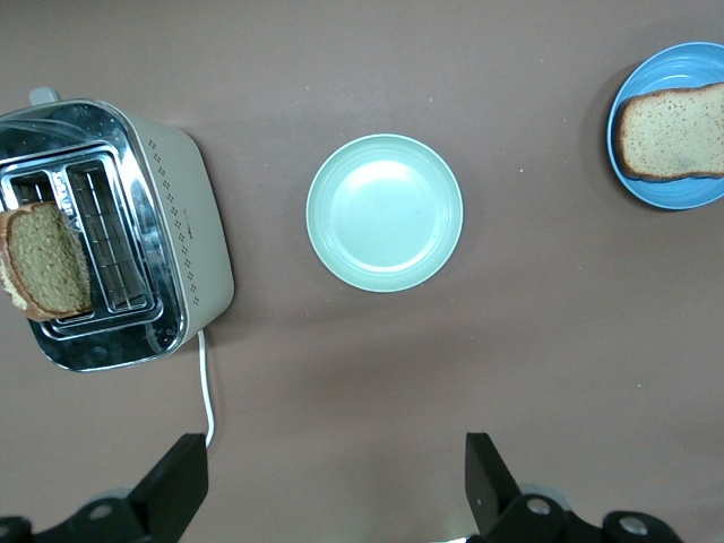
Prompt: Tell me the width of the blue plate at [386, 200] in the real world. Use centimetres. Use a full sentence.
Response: Edge to edge, the blue plate at [386, 200] spans 19.7 centimetres.

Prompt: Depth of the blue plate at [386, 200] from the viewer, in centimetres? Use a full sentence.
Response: From where the picture was taken, the blue plate at [386, 200] is about 56.9 centimetres away.

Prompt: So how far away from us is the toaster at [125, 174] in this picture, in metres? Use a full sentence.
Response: Measured from the camera, the toaster at [125, 174] is 0.392 metres away.

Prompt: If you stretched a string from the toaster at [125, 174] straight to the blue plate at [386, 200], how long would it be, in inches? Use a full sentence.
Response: In the real scene, the toaster at [125, 174] and the blue plate at [386, 200] are separated by 11.9 inches, point to point.

